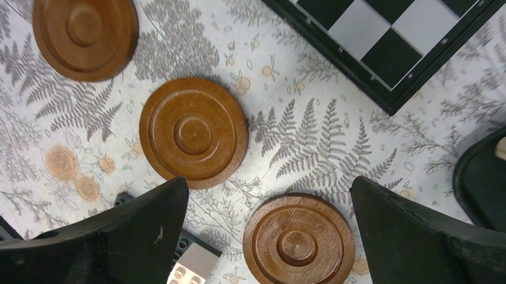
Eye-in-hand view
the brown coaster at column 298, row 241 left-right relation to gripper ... right
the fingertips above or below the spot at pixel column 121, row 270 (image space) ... above
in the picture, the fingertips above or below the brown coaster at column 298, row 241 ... above
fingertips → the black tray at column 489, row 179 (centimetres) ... 21.6
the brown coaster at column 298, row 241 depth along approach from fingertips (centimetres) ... 2.8
